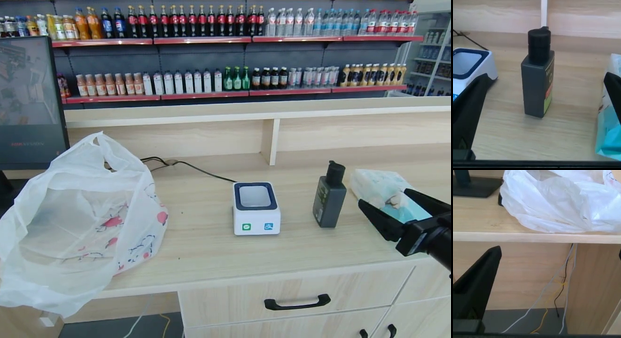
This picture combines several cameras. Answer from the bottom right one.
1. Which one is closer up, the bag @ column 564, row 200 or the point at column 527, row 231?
the bag @ column 564, row 200
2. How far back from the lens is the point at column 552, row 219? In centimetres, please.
26.9 cm
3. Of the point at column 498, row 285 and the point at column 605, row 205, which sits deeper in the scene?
the point at column 498, row 285
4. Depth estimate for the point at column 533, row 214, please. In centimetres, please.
27.9 cm
